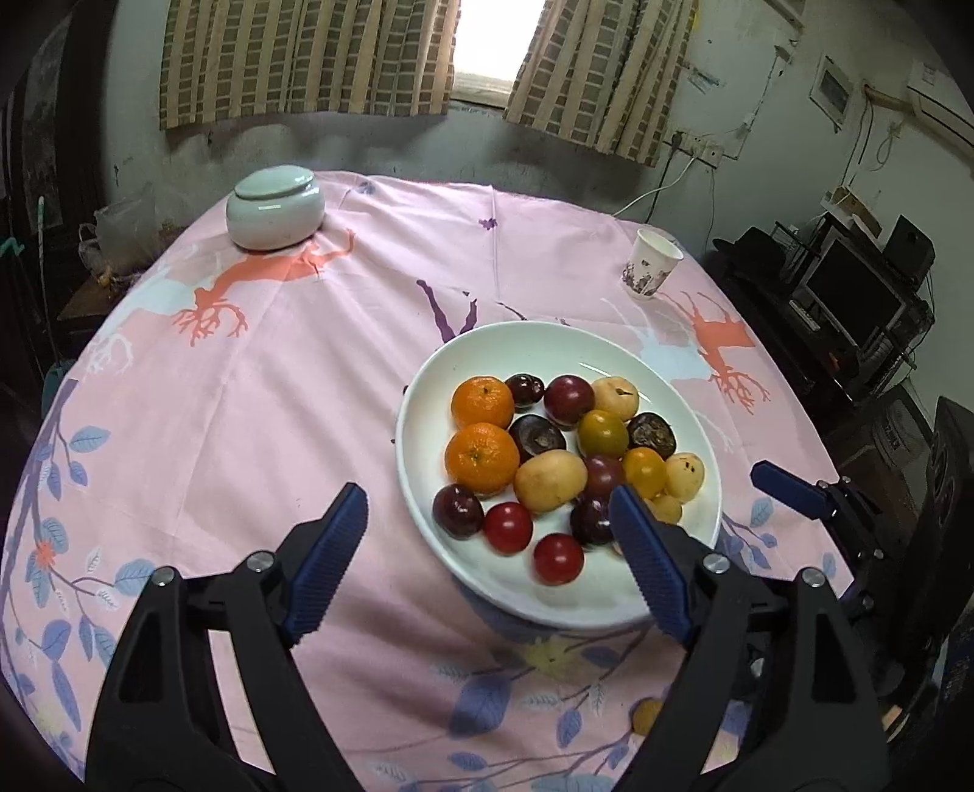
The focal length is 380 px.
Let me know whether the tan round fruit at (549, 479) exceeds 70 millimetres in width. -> No.
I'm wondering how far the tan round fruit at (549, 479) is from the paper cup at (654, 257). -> 363 millimetres.
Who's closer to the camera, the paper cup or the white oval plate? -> The white oval plate.
